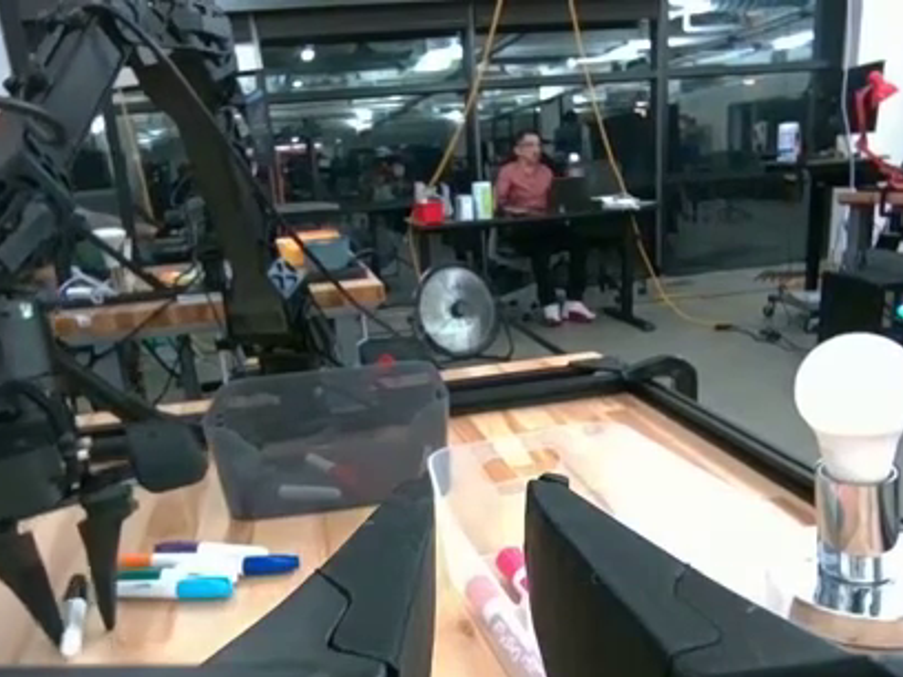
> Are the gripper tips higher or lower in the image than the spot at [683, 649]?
higher
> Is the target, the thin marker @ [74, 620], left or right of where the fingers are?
left
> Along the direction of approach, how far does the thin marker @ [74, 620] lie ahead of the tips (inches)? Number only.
10.5
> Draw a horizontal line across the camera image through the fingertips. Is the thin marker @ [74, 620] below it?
yes
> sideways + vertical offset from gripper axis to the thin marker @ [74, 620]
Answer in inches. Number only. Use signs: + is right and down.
-8.9, 9.1
